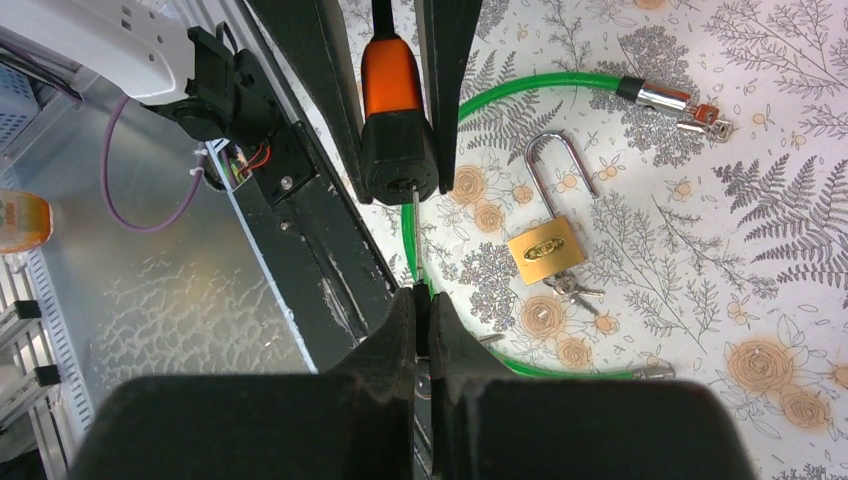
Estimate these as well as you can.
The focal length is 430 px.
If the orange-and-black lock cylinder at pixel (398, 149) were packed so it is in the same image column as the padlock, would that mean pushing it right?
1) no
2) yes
2)
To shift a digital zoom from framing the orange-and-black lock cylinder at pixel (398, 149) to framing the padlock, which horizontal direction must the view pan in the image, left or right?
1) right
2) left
1)
